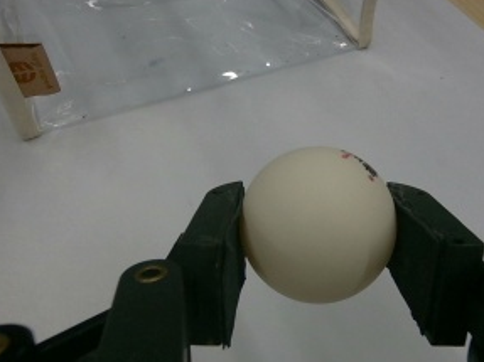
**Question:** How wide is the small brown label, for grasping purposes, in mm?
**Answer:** 18 mm

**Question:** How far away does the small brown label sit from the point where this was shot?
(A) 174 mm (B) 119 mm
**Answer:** A

